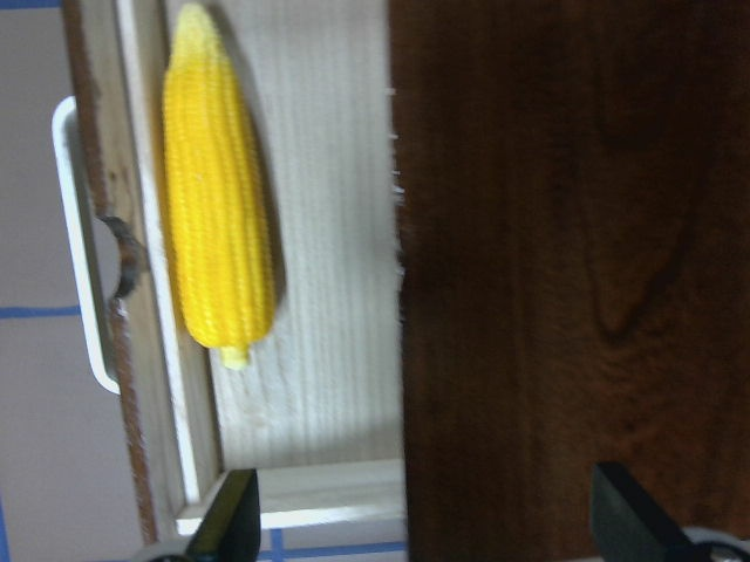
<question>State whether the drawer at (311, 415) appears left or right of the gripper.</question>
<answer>left</answer>
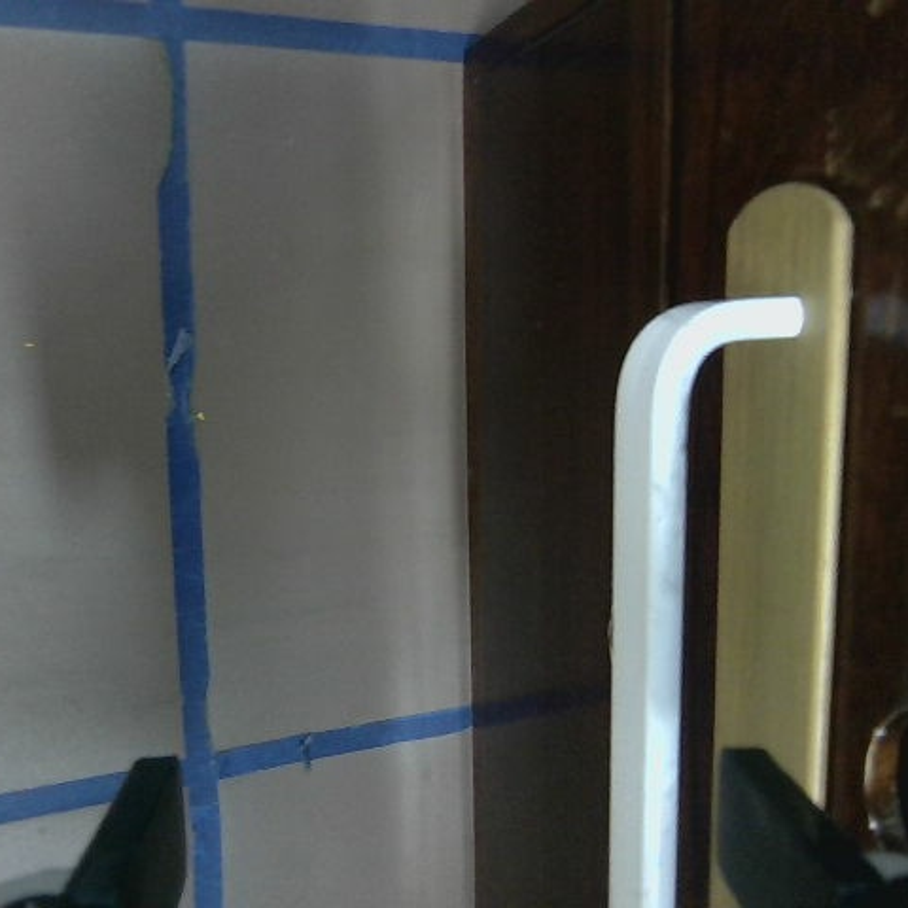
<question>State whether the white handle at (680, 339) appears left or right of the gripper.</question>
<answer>right</answer>
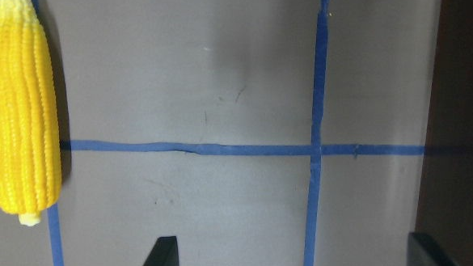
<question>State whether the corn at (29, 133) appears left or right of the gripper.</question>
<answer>left</answer>
